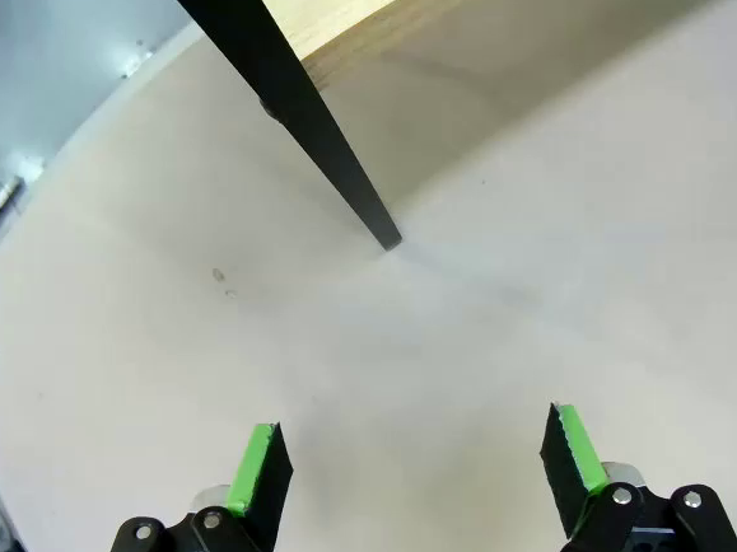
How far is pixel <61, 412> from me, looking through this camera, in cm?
about 27.3 cm

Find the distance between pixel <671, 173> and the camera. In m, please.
about 0.221 m

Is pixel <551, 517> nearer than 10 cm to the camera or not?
no

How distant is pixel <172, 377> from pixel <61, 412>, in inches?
about 4.4 in

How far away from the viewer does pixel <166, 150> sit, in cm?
about 28.1 cm

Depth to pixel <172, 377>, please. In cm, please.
about 25.9 cm

